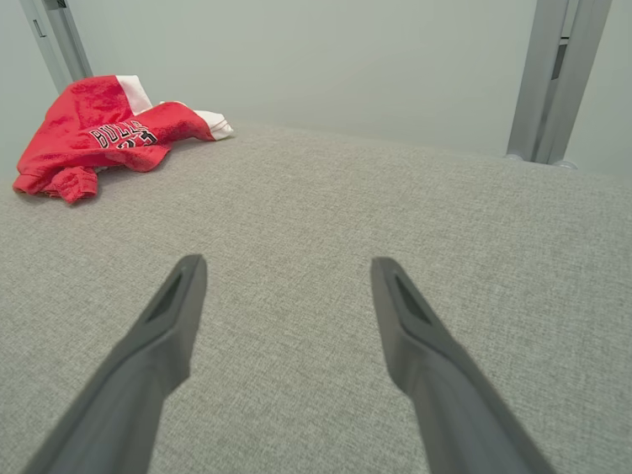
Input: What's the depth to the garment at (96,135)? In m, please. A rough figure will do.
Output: 0.38 meters
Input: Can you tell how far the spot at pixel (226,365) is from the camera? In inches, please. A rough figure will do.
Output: 8 inches
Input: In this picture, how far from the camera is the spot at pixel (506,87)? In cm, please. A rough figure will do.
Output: 60 centimeters
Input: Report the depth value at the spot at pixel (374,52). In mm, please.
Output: 654 millimeters
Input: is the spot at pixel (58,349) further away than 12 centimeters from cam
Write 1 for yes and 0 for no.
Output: 1
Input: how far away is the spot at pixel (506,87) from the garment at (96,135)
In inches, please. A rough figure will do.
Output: 21 inches
